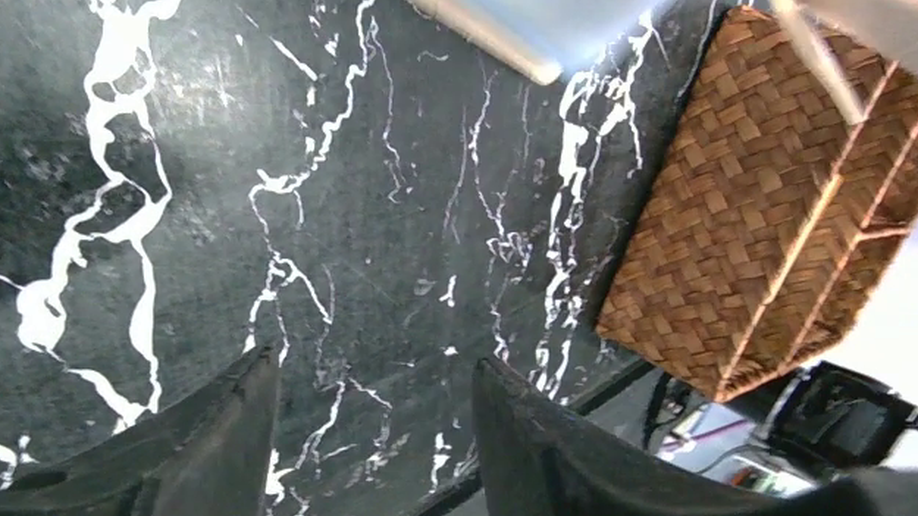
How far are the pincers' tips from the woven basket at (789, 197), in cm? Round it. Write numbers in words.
Twenty-five centimetres
